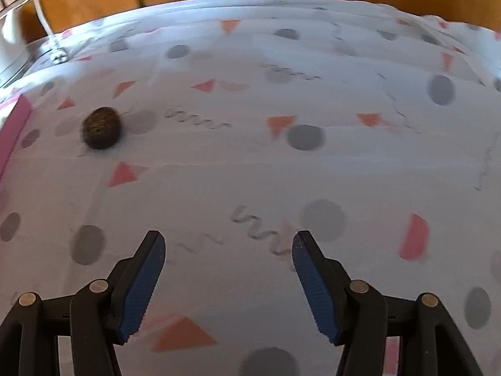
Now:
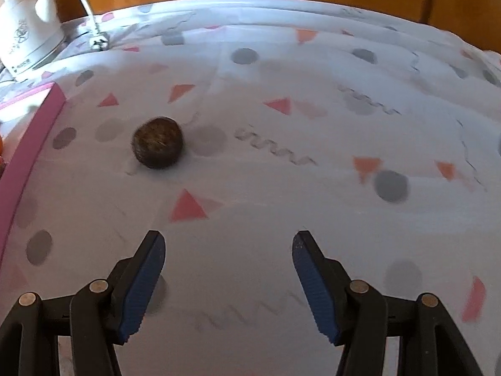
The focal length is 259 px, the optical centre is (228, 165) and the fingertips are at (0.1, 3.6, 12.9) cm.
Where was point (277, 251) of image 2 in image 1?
[195, 200]
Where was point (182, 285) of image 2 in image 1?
[116, 235]
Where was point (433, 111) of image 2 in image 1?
[355, 71]
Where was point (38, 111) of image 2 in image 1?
[8, 120]
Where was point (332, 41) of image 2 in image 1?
[256, 27]
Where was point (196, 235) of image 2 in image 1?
[128, 195]
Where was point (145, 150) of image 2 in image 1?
[89, 134]
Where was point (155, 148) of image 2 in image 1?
[96, 130]
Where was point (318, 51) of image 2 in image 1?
[244, 37]
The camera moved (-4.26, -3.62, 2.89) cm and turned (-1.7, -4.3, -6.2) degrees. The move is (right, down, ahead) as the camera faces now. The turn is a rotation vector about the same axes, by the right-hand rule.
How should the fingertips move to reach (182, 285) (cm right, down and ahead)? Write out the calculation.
Match in image 1: (116, 235)
Lens distortion: large, but it has little effect on this depth
Corrected for the turn = (116, 235) rotated by (1.7, 4.3, 6.2) degrees = (133, 214)
Disparity in y = 214 − 285 = -71 px
Pixels from centre = 214 − 165 = 49 px
Depth = (focal length × move down − pixels from centre × move ahead) / disparity = (259 × (-3.62) − 49 × 2.89) / (-71) = (-937.58 − 141.61) / (-71) = -1079.19 / (-71) = 15.2 cm
Right of the camera ≈ -2.9 cm
Down from the camera ≈ 7.6 cm
From the fingertips = (right, down, depth) − fingertips = (-2.9, 7.6, 15.2) − (0.1, 3.6, 12.9) = (-3.0, 4.0, 2.3) cm
Between the fingers? no
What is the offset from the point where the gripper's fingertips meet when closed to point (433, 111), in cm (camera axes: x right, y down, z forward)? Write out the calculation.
Match in image 1: (355, 71)
Lens distortion: too large to triangulate
Depth ≈ 19.3 cm
Right of the camera ≈ 20.4 cm
Down from the camera ≈ -5.3 cm
From the fingertips = (right, down, depth) − fingertips = (20.4, -5.3, 19.3) − (0.1, 3.6, 12.9) = (20.3, -8.9, 6.4) cm
Between the fingers? no
